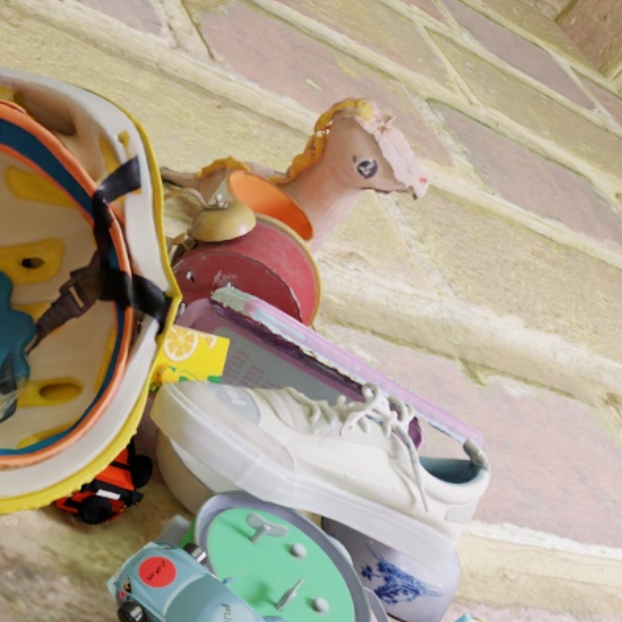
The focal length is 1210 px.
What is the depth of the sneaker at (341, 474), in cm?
74.7
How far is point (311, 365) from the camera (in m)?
0.811
